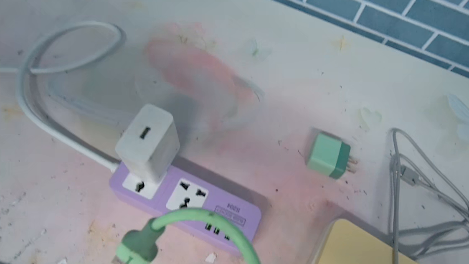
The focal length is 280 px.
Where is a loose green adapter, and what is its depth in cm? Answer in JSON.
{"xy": [330, 154], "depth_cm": 36.2}
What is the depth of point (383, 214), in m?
0.37
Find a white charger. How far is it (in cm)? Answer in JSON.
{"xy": [149, 142], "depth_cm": 26.0}
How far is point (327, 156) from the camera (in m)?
0.36
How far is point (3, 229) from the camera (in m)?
0.29
